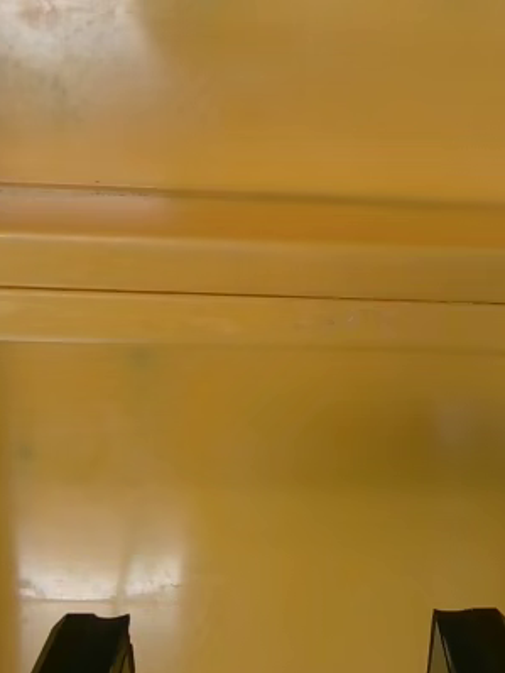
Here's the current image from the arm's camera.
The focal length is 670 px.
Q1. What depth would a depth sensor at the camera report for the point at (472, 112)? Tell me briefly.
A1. Approximately 8.8 inches.

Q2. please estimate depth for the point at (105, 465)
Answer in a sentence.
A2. I'd say 10.6 inches.

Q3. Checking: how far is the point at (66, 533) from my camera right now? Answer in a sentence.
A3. The camera is 11.0 inches from the point at (66, 533).

